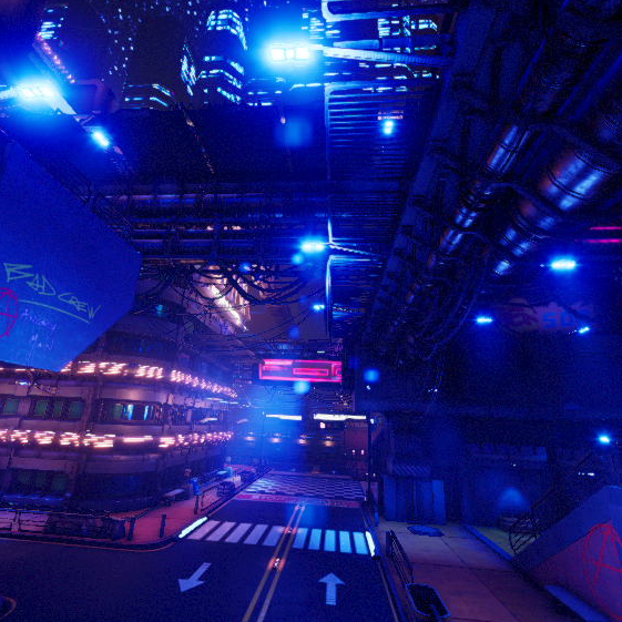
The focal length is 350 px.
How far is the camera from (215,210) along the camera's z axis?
760 inches

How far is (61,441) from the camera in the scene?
2246 centimetres

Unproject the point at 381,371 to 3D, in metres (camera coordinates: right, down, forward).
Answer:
(5.34, 4.64, 27.15)

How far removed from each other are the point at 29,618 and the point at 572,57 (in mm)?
19130

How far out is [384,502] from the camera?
2499 cm

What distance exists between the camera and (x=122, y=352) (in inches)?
994

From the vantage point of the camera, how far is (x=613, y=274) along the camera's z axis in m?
18.6

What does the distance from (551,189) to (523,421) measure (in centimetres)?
2586

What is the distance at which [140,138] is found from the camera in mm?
17207

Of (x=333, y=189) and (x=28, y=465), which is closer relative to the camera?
(x=333, y=189)

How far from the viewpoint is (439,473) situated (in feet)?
86.8

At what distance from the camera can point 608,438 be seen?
28.1ft

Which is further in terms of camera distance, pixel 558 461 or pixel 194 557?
pixel 558 461

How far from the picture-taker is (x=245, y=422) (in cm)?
6421

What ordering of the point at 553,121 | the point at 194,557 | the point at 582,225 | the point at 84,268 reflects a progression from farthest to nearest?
the point at 194,557 → the point at 84,268 → the point at 582,225 → the point at 553,121

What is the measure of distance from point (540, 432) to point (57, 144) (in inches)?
1371

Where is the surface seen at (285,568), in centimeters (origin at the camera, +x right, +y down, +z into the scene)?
(-118, 1159, 1586)

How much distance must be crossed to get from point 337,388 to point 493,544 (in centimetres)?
2995

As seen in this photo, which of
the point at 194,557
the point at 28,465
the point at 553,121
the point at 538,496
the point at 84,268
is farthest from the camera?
the point at 538,496

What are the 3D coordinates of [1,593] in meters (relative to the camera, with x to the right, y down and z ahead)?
(-10.96, 10.00, 12.10)

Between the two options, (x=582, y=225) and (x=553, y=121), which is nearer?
(x=553, y=121)

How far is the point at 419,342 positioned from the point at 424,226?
28.6 feet

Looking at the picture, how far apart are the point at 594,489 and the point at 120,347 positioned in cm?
3170
